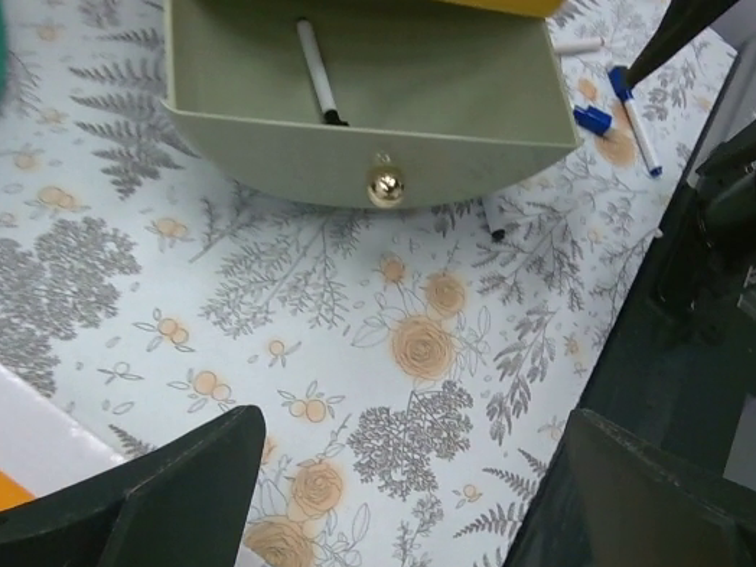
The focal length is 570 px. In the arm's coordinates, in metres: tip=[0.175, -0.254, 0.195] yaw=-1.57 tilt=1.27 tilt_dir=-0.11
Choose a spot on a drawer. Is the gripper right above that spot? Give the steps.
Drawer: at (450, 97)
Where the gripper would land: (304, 496)
Error right in the picture ~ 0.065 m
Error up in the picture ~ 0.252 m
Picture right, in the arm's axes = (cos(yaw), sin(yaw)) = (cos(-1.57), sin(-1.57)) = (0.001, -1.000)
Picture up, in the arm's axes = (-sin(yaw), cos(yaw)) = (1.000, 0.001)
Move = error right * picture right + error up * picture up = 0.065 * (0.001, -1.000) + 0.252 * (1.000, 0.001) = (0.252, -0.065) m
Goal = tip + move = (0.175, -0.254) + (0.252, -0.065) = (0.427, -0.319) m
Length of the move = sqrt(0.252**2 + (-0.065)**2) = 0.260 m
Lined up (within 0.02 m)? 0.260 >= 0.02, so no
